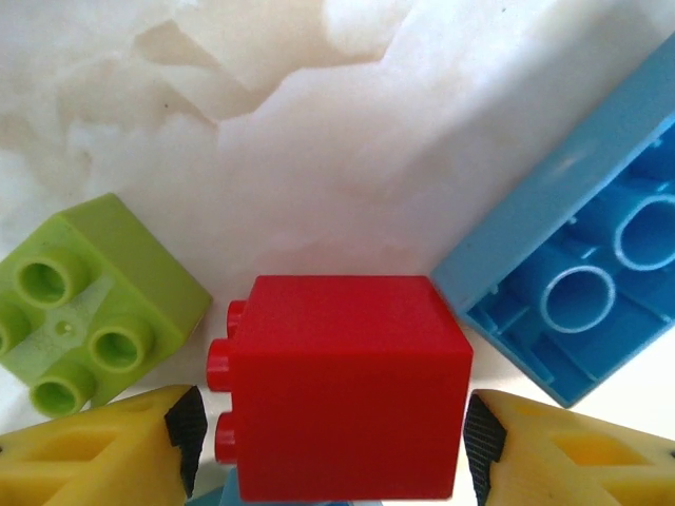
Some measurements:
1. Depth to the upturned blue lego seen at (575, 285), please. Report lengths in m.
0.077
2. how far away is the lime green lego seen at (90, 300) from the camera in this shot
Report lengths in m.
0.074
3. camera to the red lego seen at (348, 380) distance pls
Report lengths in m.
0.066
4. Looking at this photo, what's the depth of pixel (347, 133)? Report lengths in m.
0.083
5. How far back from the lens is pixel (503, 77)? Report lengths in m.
0.080
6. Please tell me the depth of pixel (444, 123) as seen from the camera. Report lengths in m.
0.083
